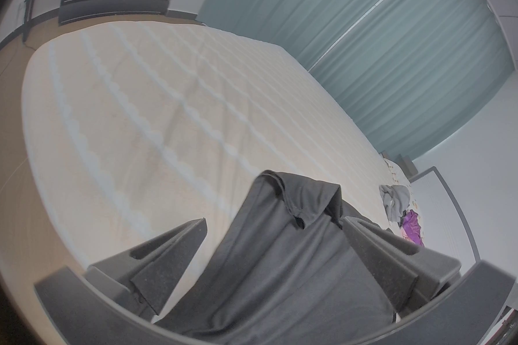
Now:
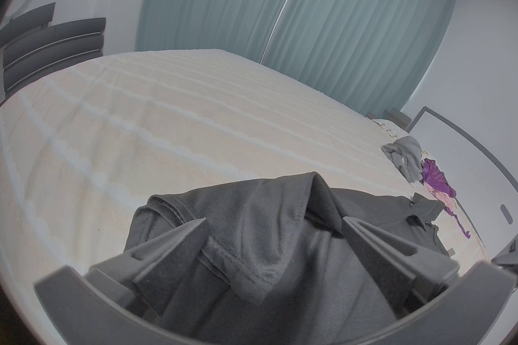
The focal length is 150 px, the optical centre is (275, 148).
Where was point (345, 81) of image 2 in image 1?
[374, 116]
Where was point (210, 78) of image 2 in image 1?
[279, 86]
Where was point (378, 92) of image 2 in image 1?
[399, 137]
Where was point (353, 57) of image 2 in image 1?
[391, 98]
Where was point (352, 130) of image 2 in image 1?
[362, 163]
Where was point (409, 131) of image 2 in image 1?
[411, 181]
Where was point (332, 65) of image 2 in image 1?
[370, 98]
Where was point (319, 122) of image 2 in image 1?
[342, 150]
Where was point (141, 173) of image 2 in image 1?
[255, 154]
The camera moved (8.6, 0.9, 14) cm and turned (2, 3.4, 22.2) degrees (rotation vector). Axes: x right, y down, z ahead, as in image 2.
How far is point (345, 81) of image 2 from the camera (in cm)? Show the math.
Match in image 1: (374, 116)
Lens distortion: too large to triangulate
Depth by eye ≈ 137.1 cm
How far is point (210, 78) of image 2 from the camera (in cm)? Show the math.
Match in image 1: (279, 86)
Lens distortion: too large to triangulate
Depth by eye ≈ 37.7 cm
